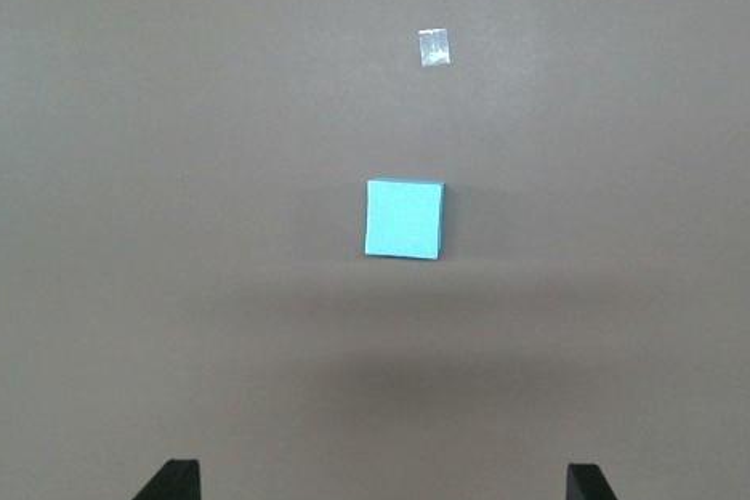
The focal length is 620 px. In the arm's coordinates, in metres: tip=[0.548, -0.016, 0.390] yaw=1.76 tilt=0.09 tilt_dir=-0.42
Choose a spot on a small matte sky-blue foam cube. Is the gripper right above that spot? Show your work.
Small matte sky-blue foam cube: pixel (404, 209)
Going straight down, the gripper lands at: (434, 248)
Offset right in the picture ≈ -0.023 m
Offset up in the picture ≈ 0.032 m
Picture right, in the arm's axes = (cos(yaw), sin(yaw)) = (cos(1.76), sin(1.76)) = (-0.188, 0.982)
Picture up, in the arm's axes = (-sin(yaw), cos(yaw)) = (-0.982, -0.188)
Move = offset right · picture right + offset up · picture up = -0.023 · (-0.188, 0.982) + 0.032 · (-0.982, -0.188) = (-0.027, -0.029) m
Target = tip + move = (0.548, -0.016) + (-0.027, -0.029) = (0.521, -0.045) m
Distance to move = √((-0.027)² + (-0.029)²) = 0.040 m
Lined up (within 0.02 m)? 0.040 ≥ 0.02, so no
